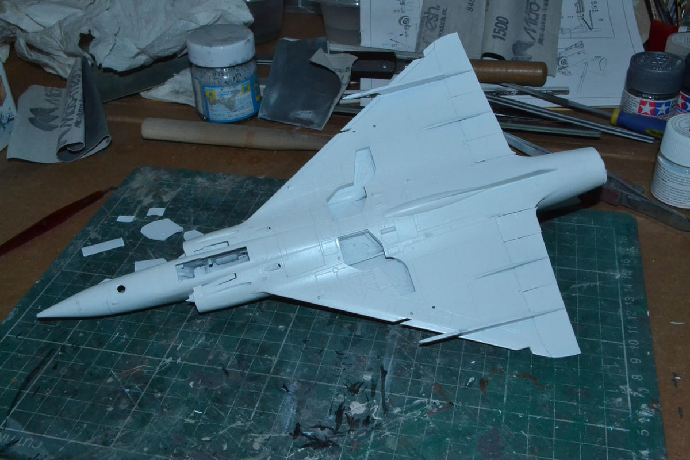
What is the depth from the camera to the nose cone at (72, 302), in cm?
35.3
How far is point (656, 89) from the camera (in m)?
0.488
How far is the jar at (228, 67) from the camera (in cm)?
52.9
